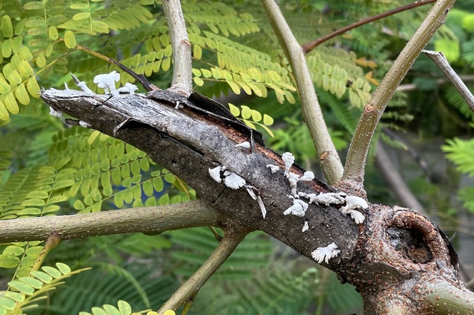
Input: Can I get the width of the knot on branch at (403, 248)?
Output: 6.5 centimeters.
Input: how far the knot on branch at (403, 248) from the tree branch at (168, 304)
Output: 15.7 centimeters.
